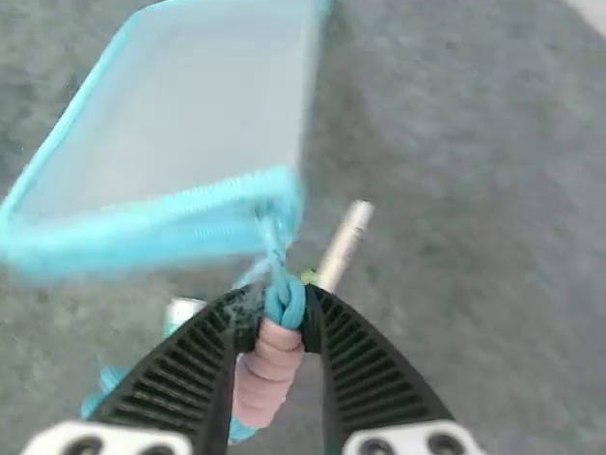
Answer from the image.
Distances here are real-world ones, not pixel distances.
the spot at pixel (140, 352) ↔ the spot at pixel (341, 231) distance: 16.1 cm
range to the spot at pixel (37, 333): 27.9 cm
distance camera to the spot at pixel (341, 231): 32.4 cm
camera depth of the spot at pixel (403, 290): 33.1 cm
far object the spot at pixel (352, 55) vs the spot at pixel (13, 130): The spot at pixel (352, 55)
